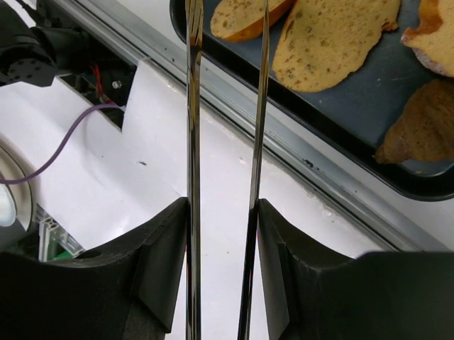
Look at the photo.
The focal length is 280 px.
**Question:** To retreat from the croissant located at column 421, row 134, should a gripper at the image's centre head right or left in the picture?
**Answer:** left

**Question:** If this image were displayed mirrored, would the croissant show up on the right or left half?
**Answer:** left

